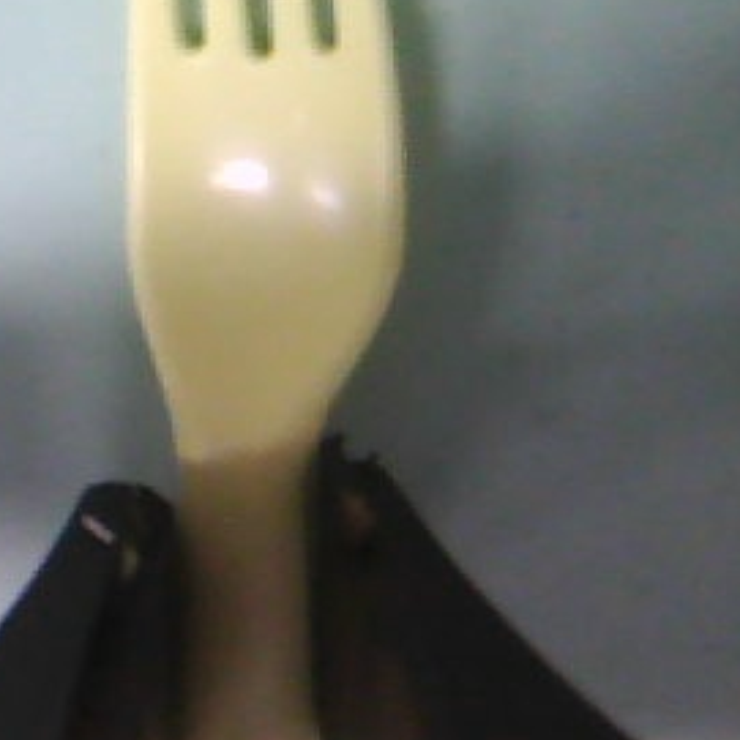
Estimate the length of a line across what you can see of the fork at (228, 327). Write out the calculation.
Physical span ≈ 2.0 cm
Edges: (143, 327), (375, 327)
Span in the image = 375 - 143 = 232 px
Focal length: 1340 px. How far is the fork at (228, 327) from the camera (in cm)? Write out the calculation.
Depth = focal length × physical span / span in the image = 1340 × 2.0 / 232 = 11.6 cm
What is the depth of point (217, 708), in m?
0.111
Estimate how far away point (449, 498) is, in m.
0.127
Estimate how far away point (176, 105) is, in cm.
11.4
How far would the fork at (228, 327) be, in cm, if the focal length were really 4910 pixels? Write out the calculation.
Depth = focal length × physical span / span in the image = 4910 × 2.0 / 232 = 42.3 cm
